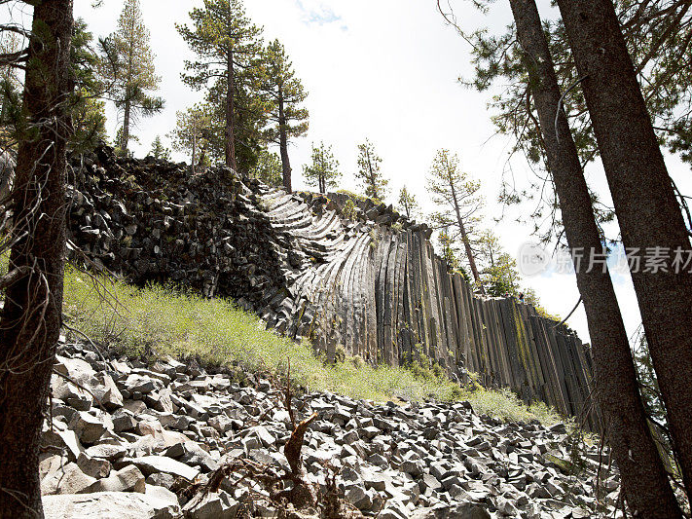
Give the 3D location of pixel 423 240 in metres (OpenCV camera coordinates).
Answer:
(3.03, -0.72, 17.31)

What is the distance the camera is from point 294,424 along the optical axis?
354 cm

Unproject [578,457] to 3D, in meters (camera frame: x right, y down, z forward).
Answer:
(1.95, 1.66, 3.73)

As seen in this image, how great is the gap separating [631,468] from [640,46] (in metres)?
4.45

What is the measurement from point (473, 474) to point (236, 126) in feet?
55.7

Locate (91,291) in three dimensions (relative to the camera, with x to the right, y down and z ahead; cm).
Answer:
(-448, 57, 786)

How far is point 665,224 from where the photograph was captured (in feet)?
9.38

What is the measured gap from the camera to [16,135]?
230 centimetres

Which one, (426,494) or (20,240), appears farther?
(426,494)

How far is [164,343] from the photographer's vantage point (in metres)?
7.09

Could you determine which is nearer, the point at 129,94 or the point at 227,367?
the point at 129,94

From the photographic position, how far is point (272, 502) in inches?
125

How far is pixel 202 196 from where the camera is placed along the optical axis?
1205 centimetres

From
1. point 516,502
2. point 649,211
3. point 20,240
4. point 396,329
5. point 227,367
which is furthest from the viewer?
point 396,329

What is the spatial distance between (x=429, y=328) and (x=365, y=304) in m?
2.87

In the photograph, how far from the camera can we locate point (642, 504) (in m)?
2.70

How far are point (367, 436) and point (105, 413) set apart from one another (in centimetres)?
336

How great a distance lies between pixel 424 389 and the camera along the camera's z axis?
11.2 m

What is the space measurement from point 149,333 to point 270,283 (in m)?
4.78

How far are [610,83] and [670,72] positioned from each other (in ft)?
7.52

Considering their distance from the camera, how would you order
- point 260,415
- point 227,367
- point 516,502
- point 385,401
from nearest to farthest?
point 516,502
point 260,415
point 227,367
point 385,401

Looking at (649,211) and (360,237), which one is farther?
(360,237)

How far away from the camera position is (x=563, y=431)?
29.9 ft
